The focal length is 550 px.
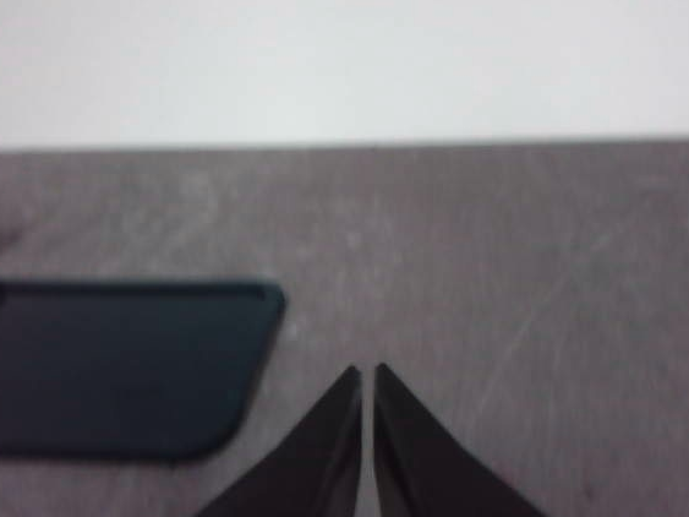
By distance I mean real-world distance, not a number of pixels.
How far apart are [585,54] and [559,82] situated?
0.131ft

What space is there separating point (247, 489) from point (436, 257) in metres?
0.373

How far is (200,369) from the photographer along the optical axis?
0.333 metres

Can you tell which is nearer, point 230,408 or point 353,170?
point 230,408

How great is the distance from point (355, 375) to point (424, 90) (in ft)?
1.988

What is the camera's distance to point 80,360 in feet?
1.141

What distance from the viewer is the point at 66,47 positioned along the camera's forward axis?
688 millimetres

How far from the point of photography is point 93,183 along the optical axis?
0.631m

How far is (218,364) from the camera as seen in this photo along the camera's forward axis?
335 mm

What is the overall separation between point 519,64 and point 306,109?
10.32 inches

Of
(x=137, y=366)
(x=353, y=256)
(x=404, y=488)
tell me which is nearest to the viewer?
(x=404, y=488)

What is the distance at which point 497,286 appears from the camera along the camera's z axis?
1.308 ft

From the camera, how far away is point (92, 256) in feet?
1.551

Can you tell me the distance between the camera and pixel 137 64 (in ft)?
2.262

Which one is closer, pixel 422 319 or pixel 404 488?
pixel 404 488

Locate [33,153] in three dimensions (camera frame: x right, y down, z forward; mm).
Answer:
(-405, -137, 737)

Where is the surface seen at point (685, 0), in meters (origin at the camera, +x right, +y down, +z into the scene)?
(0.376, -0.284, 0.592)

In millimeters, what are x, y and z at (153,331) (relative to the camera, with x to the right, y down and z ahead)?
(-125, 48, 370)

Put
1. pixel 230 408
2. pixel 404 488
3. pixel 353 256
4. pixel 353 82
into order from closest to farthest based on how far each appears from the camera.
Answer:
pixel 404 488, pixel 230 408, pixel 353 256, pixel 353 82

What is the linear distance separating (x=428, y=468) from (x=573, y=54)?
663 millimetres

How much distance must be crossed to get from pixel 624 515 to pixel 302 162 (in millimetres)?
510

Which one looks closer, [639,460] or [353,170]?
[639,460]

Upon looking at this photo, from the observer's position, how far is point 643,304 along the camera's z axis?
36.9 cm
